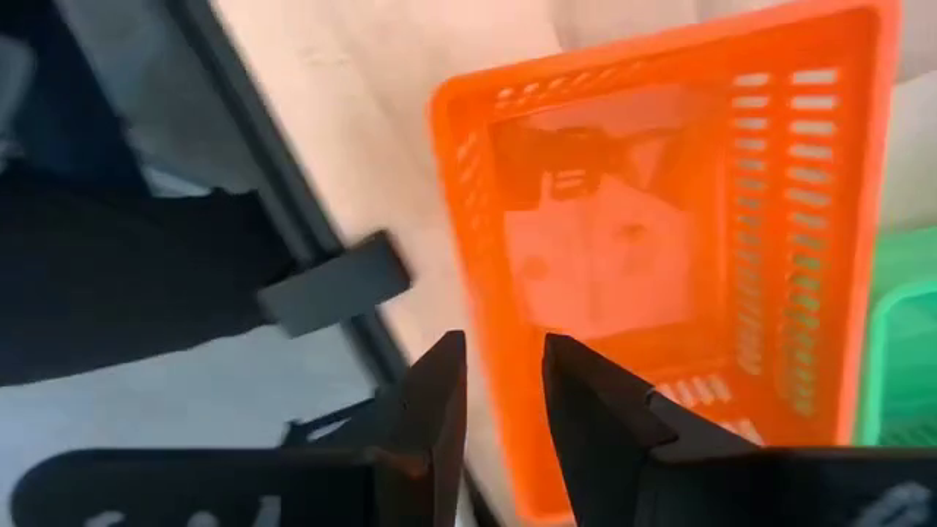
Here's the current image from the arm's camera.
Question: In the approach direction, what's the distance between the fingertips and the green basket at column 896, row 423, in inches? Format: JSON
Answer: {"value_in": 2.9}

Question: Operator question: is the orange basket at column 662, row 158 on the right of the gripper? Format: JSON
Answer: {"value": true}

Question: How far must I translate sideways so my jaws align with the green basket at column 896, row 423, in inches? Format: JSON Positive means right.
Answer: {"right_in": 7.1}

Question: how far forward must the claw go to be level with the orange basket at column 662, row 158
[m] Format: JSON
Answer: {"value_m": 0.079}

